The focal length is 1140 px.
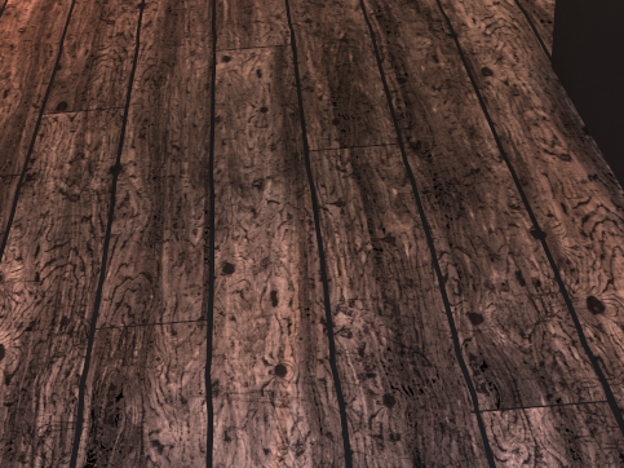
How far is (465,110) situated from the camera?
105 inches

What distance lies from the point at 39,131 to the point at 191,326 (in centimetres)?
90

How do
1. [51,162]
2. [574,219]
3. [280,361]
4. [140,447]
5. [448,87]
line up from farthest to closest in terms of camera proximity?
1. [448,87]
2. [51,162]
3. [574,219]
4. [280,361]
5. [140,447]

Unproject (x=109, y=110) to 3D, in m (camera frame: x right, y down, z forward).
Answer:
(-0.50, -0.30, 2.79)

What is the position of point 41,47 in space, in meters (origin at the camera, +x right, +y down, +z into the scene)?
(-0.75, -0.52, 3.15)

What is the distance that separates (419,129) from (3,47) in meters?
1.27

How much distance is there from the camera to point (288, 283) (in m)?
2.14

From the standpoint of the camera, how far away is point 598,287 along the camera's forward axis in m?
2.08

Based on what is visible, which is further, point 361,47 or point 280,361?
point 361,47

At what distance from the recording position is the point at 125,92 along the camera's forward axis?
2.87m

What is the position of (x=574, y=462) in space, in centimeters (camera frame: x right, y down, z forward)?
(39, 34, 173)

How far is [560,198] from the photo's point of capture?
7.66 ft

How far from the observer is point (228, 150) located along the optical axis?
2.58 metres

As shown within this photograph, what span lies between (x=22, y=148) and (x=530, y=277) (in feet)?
4.05

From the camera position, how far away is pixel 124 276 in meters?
2.20

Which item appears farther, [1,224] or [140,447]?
[1,224]

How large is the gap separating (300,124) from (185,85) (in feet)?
1.25

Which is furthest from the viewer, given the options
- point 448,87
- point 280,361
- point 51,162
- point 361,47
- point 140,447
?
point 361,47

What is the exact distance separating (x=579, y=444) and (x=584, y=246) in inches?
20.8

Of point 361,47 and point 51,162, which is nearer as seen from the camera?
point 51,162

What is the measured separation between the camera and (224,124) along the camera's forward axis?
2.69 metres

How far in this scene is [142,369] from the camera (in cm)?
197

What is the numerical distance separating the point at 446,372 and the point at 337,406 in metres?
0.19
